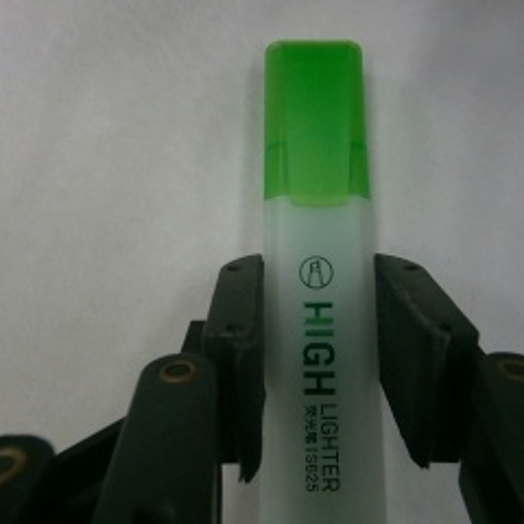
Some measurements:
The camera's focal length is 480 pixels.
Operator: Planning a pinch grasp on the green cap: how wide is it? Use centimeters.
Robot: About 2.1 cm, judging by the image.
Operator: How long would a straight line from the highlighter at x=315, y=361 to the green cap at x=315, y=121 be? Use centimeters.
Robot: Estimated: 4.9 cm.
